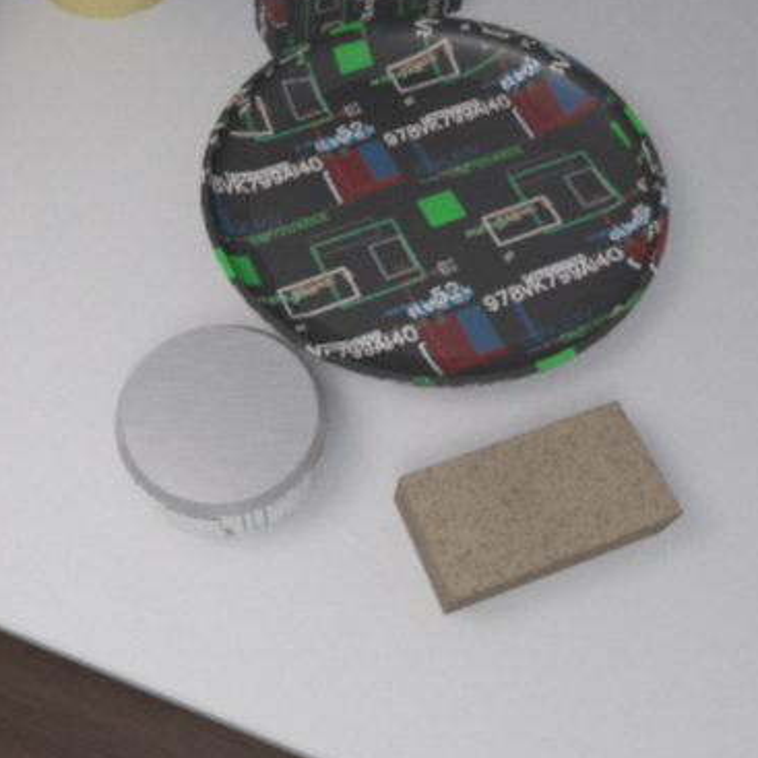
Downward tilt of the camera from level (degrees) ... 62
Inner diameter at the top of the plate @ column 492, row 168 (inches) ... 8.4
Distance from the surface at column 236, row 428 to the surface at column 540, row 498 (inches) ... 4.8
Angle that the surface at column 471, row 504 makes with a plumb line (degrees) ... 90
